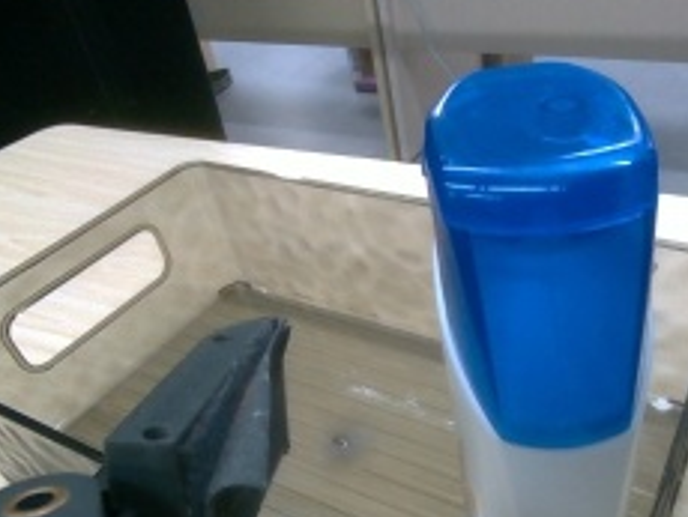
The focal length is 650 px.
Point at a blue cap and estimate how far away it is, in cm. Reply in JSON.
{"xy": [539, 153], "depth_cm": 8.5}
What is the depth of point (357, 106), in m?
2.327
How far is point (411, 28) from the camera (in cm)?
167.0
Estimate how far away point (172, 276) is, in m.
0.334
